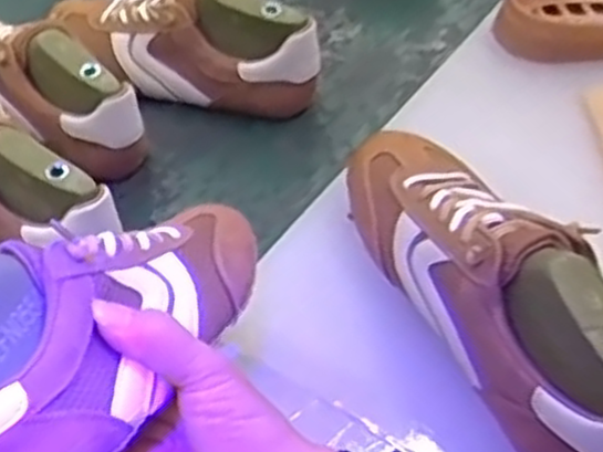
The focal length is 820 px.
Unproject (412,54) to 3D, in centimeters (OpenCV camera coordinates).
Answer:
(9.1, -15.3, 81.2)

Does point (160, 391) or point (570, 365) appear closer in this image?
point (160, 391)

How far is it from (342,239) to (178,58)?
0.829 feet

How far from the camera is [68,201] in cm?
55.9

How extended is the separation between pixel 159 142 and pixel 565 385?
15.73 inches

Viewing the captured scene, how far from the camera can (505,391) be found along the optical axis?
468 mm

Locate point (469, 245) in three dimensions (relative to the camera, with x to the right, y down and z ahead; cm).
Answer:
(8.5, 1.2, 48.0)

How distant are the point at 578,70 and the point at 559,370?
345mm

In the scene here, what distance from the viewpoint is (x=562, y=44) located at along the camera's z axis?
732 mm

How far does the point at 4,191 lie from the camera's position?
568 millimetres

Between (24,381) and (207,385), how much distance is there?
7.9 centimetres

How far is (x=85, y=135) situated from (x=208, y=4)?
0.503 feet

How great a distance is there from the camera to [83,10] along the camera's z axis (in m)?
0.782

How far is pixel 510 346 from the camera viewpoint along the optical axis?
1.522 feet

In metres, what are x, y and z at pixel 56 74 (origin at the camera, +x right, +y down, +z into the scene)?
(-0.196, -0.123, 0.648)

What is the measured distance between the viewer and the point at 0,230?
1.889ft

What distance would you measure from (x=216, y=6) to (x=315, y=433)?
0.382 meters

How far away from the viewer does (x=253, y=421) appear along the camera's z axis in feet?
1.143

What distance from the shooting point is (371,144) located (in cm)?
59.4
